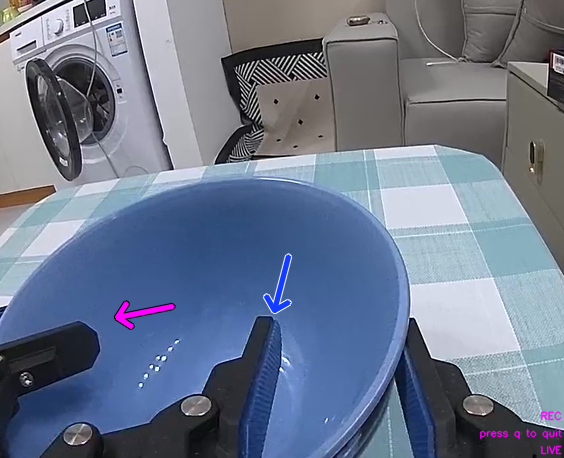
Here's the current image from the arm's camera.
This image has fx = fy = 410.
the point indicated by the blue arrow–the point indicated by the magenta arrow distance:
8.2 cm
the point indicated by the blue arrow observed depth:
19.3 cm
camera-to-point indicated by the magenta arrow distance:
19.2 cm
